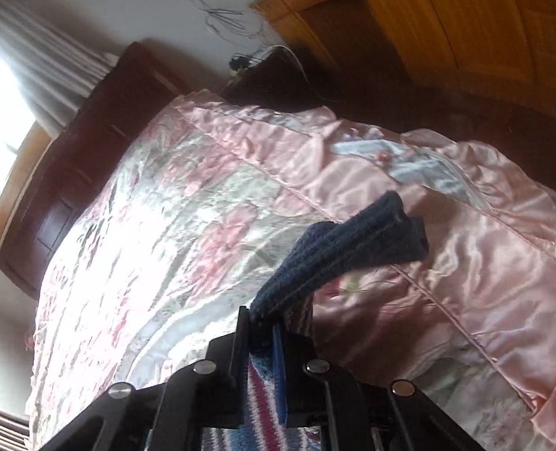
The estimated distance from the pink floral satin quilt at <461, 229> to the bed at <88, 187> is 1726 mm.
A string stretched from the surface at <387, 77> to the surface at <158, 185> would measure 1288 mm.
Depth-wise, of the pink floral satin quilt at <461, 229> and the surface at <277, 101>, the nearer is the pink floral satin quilt at <461, 229>.
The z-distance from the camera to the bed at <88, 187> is 1345 mm.
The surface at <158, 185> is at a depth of 840 mm.
